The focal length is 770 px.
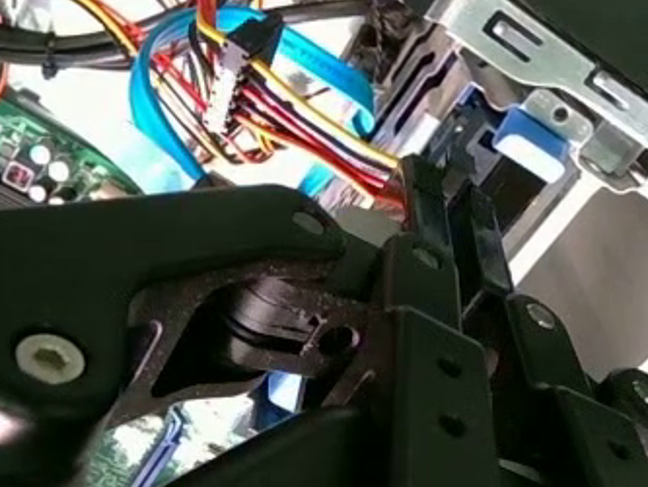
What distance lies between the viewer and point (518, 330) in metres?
0.119

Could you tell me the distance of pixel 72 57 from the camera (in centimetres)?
27.7

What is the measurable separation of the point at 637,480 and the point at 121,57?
239 mm

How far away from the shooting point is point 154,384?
101 millimetres

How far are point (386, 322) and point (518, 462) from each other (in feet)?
0.085

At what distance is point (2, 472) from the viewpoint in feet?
0.233

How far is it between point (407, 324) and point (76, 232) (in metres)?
0.041

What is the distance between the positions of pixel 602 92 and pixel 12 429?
5.18 inches

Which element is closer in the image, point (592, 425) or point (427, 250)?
point (592, 425)

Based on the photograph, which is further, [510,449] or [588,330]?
[588,330]

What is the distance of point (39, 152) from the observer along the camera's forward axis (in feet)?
1.072

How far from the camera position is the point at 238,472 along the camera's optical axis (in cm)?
7.5

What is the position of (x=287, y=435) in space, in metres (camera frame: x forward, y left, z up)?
(0.083, 0.004, -0.021)

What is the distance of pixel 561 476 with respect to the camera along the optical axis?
0.090 metres

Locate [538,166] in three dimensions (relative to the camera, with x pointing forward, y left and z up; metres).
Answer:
(0.171, -0.048, 0.017)

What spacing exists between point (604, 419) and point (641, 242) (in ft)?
0.567

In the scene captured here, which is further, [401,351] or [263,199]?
[263,199]

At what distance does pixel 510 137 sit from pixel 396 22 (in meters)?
0.127

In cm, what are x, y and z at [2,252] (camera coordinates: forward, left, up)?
(8.1, 3.3, -0.1)

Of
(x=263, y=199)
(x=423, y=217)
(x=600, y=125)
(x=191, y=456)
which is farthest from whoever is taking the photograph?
(x=191, y=456)

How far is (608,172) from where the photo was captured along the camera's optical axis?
18.3 cm

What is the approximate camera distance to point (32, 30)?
0.275 metres

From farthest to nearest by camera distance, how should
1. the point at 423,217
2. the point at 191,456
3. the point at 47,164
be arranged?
1. the point at 191,456
2. the point at 47,164
3. the point at 423,217
